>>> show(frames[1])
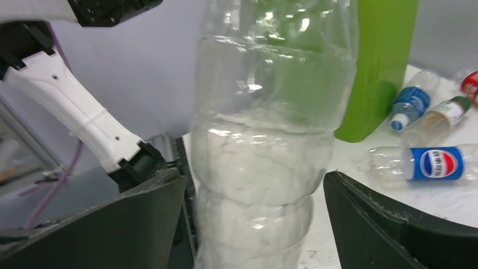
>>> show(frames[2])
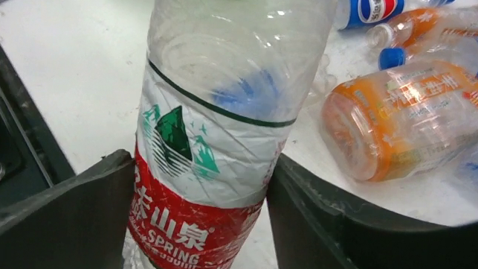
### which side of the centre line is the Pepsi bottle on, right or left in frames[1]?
right

